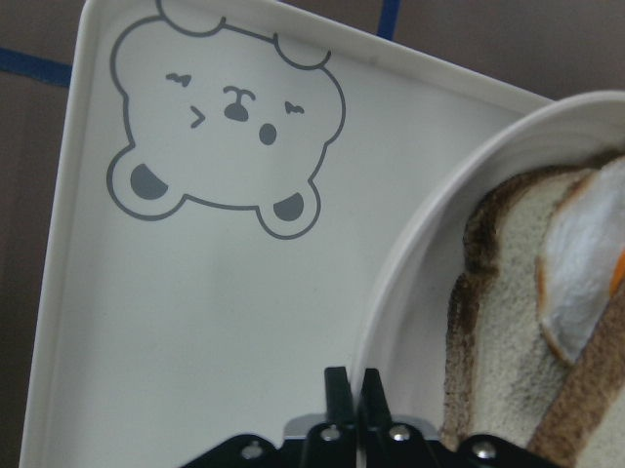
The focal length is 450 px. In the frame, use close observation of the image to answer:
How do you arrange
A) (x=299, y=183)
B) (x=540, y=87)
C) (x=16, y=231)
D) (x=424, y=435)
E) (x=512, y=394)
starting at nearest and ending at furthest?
(x=424, y=435), (x=512, y=394), (x=16, y=231), (x=299, y=183), (x=540, y=87)

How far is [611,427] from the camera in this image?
170mm

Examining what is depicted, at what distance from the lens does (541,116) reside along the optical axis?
0.516ft

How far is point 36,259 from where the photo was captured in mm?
197

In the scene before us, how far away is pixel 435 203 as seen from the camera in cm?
15.8

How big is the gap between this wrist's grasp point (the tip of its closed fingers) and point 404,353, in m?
0.027

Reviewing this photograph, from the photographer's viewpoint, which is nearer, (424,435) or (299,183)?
(424,435)

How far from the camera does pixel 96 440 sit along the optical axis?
213 millimetres

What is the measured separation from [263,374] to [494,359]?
0.406 ft

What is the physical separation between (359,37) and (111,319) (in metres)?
0.186

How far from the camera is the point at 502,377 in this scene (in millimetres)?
167

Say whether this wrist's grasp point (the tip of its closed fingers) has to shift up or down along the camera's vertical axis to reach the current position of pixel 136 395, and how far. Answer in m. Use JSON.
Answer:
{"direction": "down", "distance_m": 0.019}

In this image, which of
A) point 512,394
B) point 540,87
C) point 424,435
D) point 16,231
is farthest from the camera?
point 540,87

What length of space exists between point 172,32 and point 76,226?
0.098 metres

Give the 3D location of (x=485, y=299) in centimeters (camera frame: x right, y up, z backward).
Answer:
(6.3, -2.4, -16.7)

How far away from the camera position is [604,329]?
161 mm

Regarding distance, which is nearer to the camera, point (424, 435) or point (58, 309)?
point (424, 435)

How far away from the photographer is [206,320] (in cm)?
22.7

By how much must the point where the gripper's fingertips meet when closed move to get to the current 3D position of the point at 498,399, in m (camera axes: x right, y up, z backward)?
(0.055, -0.003, -0.007)

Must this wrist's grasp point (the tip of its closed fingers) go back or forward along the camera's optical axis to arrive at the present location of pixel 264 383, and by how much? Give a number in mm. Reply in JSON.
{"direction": "forward", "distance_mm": 82}

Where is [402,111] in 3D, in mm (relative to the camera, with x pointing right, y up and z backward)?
(50, 71, -257)

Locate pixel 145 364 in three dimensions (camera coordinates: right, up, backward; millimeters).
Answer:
(-81, -62, -218)

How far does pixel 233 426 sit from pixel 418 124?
19.6 centimetres

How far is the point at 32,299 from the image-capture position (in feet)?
0.651

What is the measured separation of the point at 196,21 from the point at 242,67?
28mm

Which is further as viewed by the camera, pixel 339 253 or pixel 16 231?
pixel 339 253

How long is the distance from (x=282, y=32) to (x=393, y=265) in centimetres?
13.8
